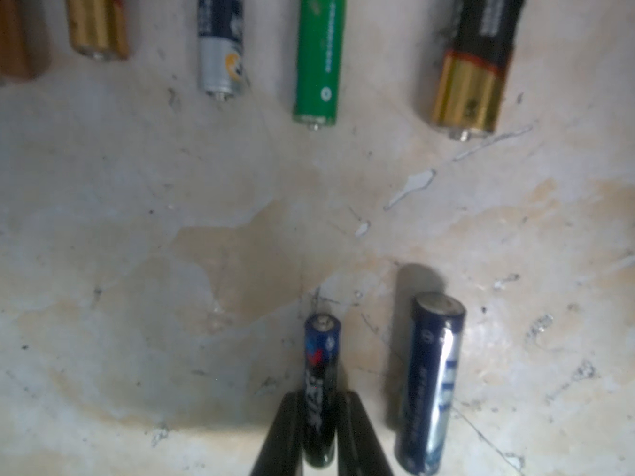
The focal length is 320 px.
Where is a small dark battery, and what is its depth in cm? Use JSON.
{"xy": [322, 326], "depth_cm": 8.2}
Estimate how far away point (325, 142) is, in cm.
7.8
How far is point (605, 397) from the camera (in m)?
0.10
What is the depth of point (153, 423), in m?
0.10
